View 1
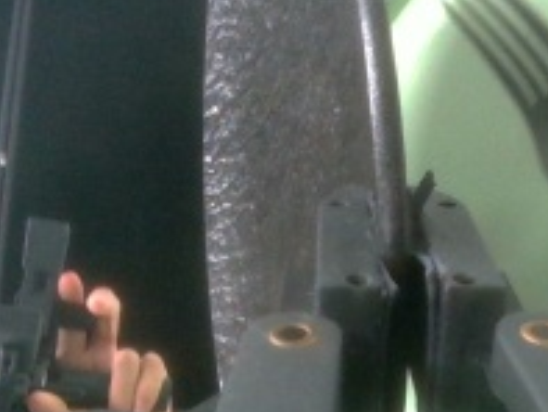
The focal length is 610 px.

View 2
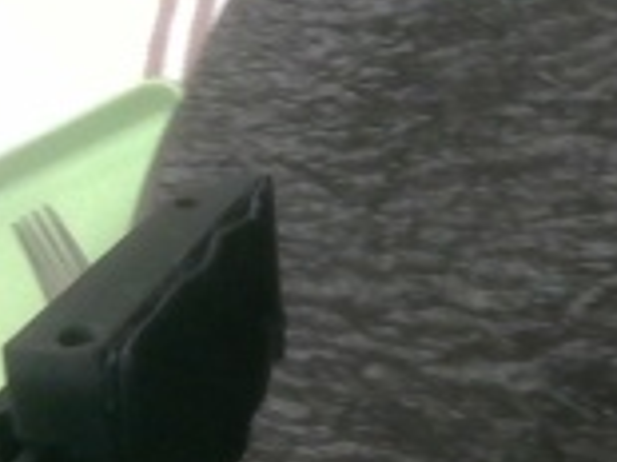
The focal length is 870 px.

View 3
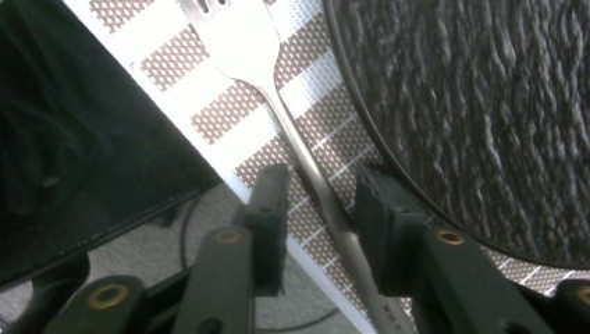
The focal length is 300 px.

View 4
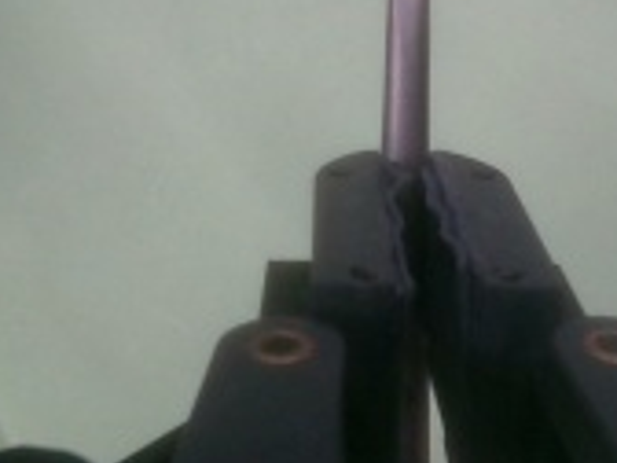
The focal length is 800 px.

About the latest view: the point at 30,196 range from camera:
246 millimetres.
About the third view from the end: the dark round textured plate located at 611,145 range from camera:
158 millimetres.
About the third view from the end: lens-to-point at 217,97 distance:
248 millimetres.
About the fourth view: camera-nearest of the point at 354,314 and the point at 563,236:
The point at 354,314.
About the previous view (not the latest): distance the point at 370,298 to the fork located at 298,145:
58 millimetres.
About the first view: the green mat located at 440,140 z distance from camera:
214 millimetres.
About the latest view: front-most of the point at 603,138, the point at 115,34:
The point at 603,138.
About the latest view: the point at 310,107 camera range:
218 millimetres.
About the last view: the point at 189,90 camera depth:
236 millimetres.
